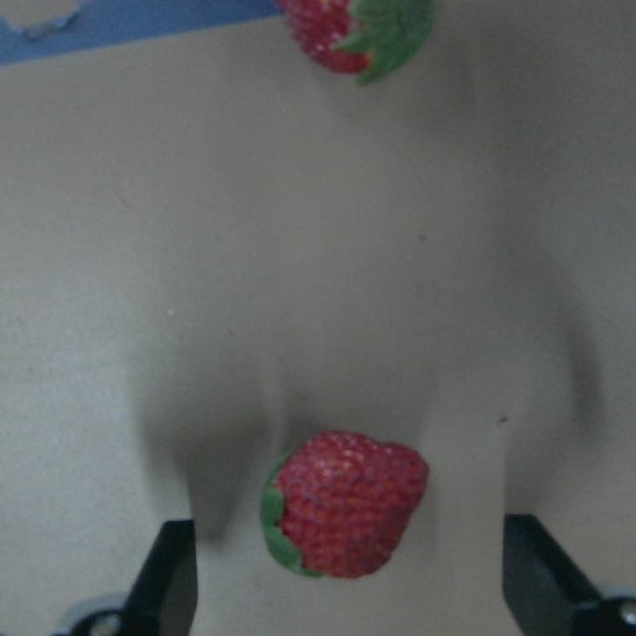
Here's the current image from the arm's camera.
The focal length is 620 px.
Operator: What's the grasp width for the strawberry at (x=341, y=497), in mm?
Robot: 32
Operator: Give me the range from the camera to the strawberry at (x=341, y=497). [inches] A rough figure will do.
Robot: 5
